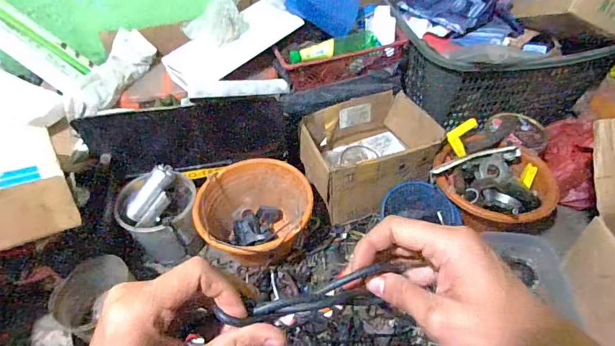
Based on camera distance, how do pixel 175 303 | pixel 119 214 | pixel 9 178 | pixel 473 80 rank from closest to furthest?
pixel 175 303, pixel 9 178, pixel 119 214, pixel 473 80

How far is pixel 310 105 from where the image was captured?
1.017 metres

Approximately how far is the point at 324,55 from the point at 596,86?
0.695 metres

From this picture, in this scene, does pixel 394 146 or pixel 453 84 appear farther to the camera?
pixel 394 146

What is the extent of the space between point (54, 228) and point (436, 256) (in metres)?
0.674

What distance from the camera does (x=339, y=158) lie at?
104.2cm

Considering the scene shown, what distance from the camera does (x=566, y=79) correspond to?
99.9cm

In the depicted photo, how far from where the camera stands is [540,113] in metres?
1.053

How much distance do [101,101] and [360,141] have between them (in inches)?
25.62

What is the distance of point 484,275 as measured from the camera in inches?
8.61

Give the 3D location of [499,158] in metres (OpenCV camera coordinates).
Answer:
(0.442, -0.034, 0.885)

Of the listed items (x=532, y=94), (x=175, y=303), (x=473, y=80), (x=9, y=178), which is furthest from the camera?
(x=532, y=94)

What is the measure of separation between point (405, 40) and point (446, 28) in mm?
117

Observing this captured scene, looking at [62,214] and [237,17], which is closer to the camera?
[62,214]

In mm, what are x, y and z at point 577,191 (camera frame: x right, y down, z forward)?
(670, 46, 955)

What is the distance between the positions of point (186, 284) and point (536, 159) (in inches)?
35.86

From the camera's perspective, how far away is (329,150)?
1.053 meters

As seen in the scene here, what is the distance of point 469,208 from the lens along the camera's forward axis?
83.2cm

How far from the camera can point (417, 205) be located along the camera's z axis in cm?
95.4

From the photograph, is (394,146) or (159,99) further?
(394,146)

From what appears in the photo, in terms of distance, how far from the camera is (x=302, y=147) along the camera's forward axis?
37.76 inches

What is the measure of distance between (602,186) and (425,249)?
68.6 centimetres

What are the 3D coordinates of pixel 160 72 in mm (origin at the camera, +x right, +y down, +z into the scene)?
(-387, -264, 1014)
